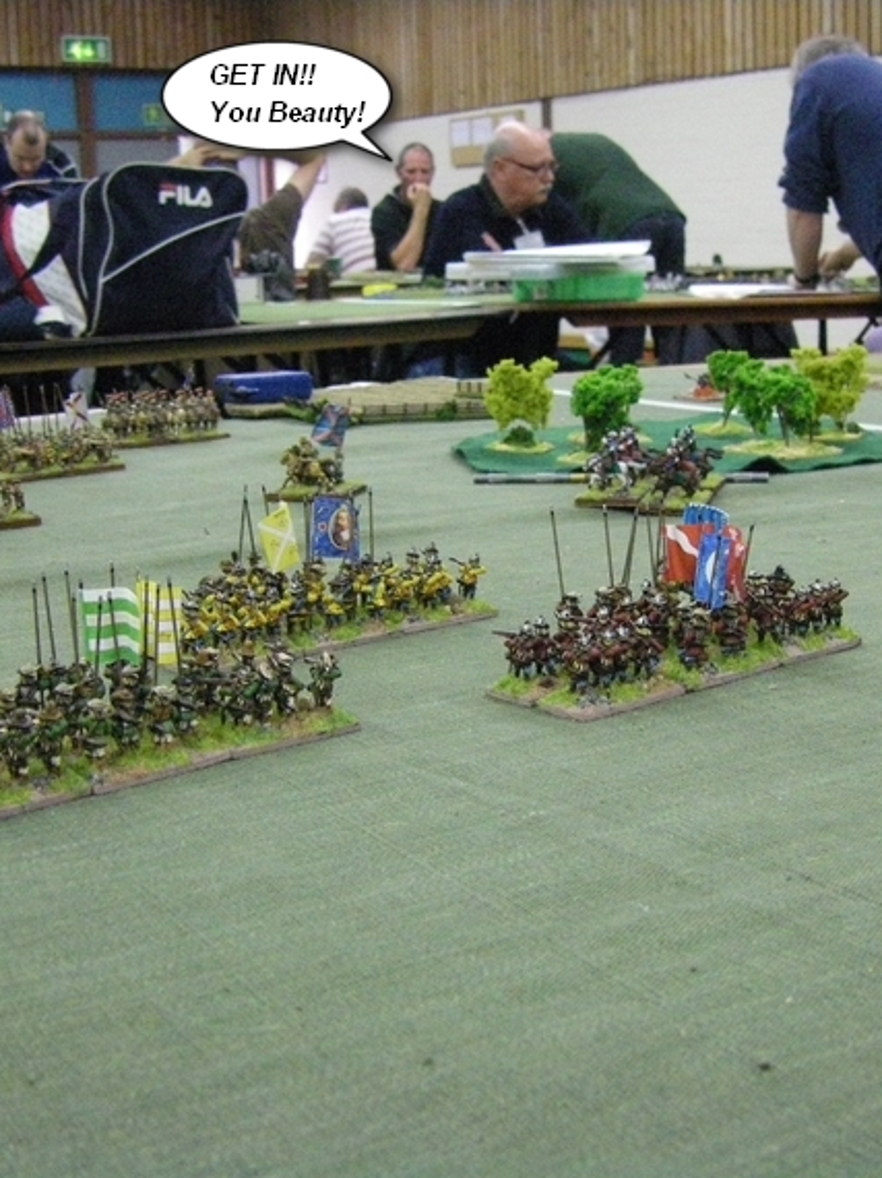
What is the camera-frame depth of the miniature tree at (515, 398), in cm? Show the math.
Edge pixels: (514, 360), (514, 449)
Actual size across the line of sight ≈ 5.4 cm
Size in pixels = 449 − 360 = 89 px
Focal length ≈ 1720 px
Distance = focal length × actual size ÷ size in pixels = 1720 × 5.4 ÷ 89 = 104.4 cm
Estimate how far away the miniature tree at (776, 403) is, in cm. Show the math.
Edge pixels: (732, 400), (817, 400)
Actual size across the line of sight ≈ 5.0 cm
Size in pixels = 817 − 732 = 85 px
Distance = focal length × actual size ÷ size in pixels = 1720 × 5.0 ÷ 85 = 101.2 cm
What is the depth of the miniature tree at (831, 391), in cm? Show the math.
Edge pixels: (840, 348), (839, 430)
Actual size across the line of sight ≈ 5.0 cm
Size in pixels = √((840 − 839)² + (430 − 348)²) = 82 px
Distance = focal length × actual size ÷ size in pixels = 1720 × 5.0 ÷ 82 = 104.9 cm
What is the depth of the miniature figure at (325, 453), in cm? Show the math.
Edge pixels: (325, 405), (325, 494)
Actual size across the line of sight ≈ 4.5 cm
Size in pixels = 494 − 405 = 89 px
Distance = focal length × actual size ÷ size in pixels = 1720 × 4.5 ÷ 89 = 87.0 cm
